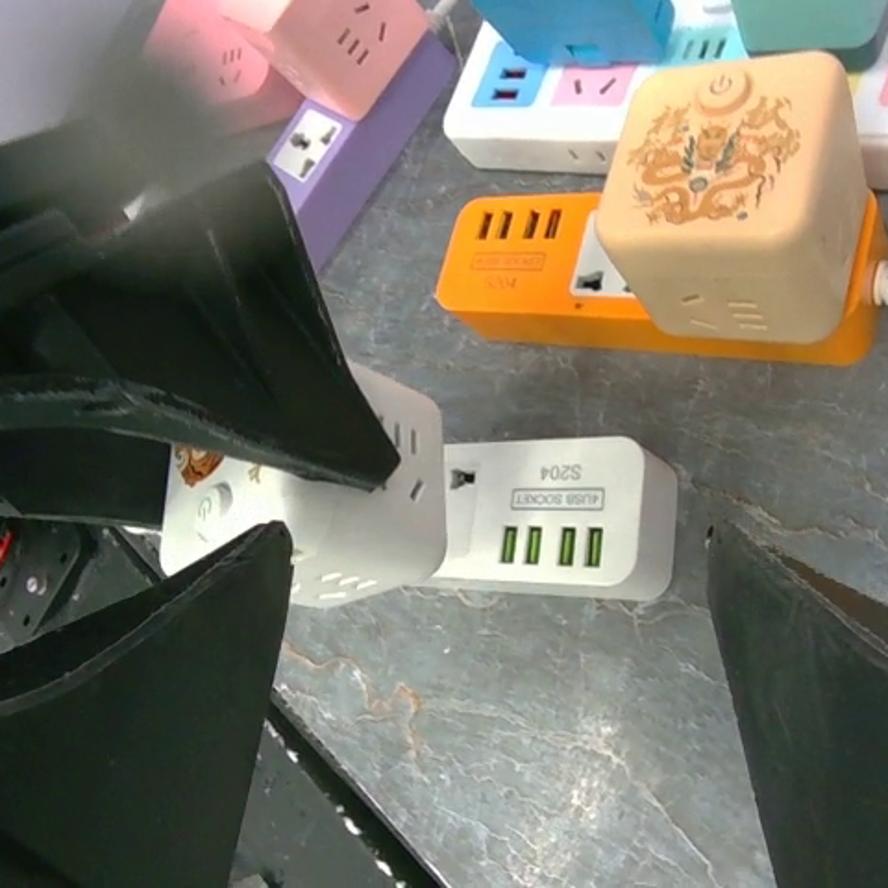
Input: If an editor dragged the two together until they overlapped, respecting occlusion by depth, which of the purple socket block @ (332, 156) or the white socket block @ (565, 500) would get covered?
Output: the purple socket block
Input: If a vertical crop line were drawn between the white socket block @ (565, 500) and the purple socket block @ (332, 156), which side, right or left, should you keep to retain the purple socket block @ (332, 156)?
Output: left
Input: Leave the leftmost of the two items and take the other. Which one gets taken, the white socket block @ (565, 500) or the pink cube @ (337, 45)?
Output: the white socket block
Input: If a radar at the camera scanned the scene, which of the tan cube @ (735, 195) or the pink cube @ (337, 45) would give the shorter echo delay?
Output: the tan cube
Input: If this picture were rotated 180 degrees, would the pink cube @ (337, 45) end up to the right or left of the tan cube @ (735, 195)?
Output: right
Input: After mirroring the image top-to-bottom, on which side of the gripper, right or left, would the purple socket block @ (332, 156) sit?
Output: left
